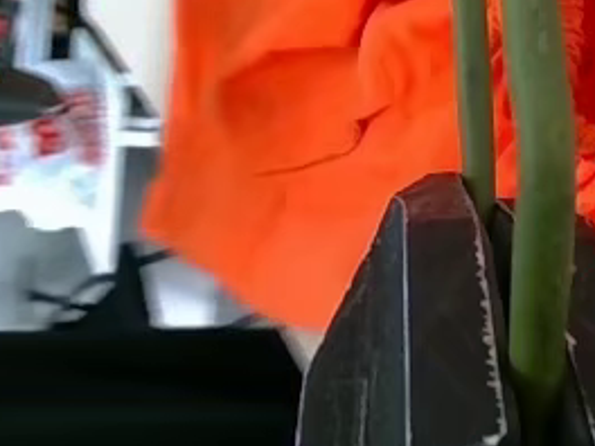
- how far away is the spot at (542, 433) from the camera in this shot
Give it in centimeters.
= 6.6
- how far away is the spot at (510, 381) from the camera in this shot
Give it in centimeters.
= 6.3
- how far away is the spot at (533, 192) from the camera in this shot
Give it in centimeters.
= 6.5
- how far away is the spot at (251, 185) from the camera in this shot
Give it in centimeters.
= 30.4
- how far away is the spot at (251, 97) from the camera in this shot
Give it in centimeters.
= 30.7
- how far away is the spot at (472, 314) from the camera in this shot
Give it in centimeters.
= 6.5
